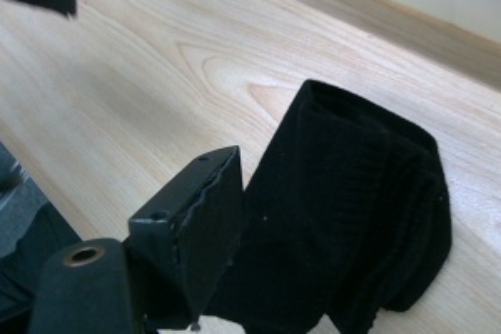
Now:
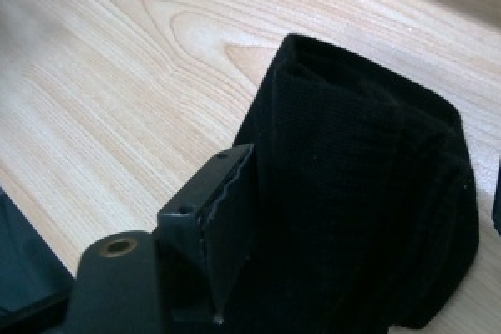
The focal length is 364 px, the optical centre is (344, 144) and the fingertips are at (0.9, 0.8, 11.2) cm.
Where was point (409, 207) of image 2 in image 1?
[396, 212]
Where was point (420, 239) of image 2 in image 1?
[404, 236]
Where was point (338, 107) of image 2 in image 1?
[343, 134]
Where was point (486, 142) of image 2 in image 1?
[458, 165]
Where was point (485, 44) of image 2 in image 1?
[458, 88]
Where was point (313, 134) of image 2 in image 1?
[324, 153]
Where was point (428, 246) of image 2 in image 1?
[410, 242]
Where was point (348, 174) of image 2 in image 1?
[349, 183]
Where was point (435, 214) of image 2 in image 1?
[414, 215]
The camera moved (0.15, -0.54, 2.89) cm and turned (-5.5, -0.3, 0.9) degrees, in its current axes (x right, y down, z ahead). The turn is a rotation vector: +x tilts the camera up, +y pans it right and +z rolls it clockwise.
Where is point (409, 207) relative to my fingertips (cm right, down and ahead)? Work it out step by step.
In image 1: (396, 212)
Lens distortion: small
Corrected for the turn = (396, 212) rotated by (5.5, 0.3, -0.9) degrees = (398, 176)
Disparity in y = 176 − 207 = -31 px
Pixels from centre = 176 − 144 = 32 px
Depth = (focal length × move down − pixels from centre × move ahead) / disparity = (364 × (-0.54) − 32 × 2.89) / (-31) = (-196.56 − 92.48) / (-31) = -289.04 / (-31) = 9.3 cm
Right of the camera = (x − centre x) × depth / focal length = (409 − 344) × 9.3 / 364 = 1.7 cm
Down from the camera = (y − centre y) × depth / focal length = (207 − 144) × 9.3 / 364 = 1.6 cm
From the fingertips = (right, down, depth) − fingertips = (1.7, 1.6, 9.3) − (0.9, 0.8, 11.2) = (0.8, 0.8, -1.9) cm
Would the fingertips close on that exact spot? yes
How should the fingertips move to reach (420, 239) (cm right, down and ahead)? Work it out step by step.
In image 1: (404, 236)
Lens distortion: small
Corrected for the turn = (404, 236) rotated by (5.5, 0.3, -0.9) degrees = (406, 199)
Disparity in y = 199 − 239 = -40 px
Pixels from centre = 199 − 144 = 55 px
Depth = (focal length × move down − pixels from centre × move ahead) / disparity = (364 × (-0.54) − 55 × 2.89) / (-40) = (-196.56 − 158.95) / (-40) = -355.51 / (-40) = 8.9 cm
Right of the camera = (x − centre x) × depth / focal length = (420 − 344) × 8.9 / 364 = 1.9 cm
Down from the camera = (y − centre y) × depth / focal length = (239 − 144) × 8.9 / 364 = 2.3 cm
From the fingertips = (right, down, depth) − fingertips = (1.9, 2.3, 8.9) − (0.9, 0.8, 11.2) = (1.0, 1.5, -2.3) cm
Would the fingertips close on that exact spot? maybe
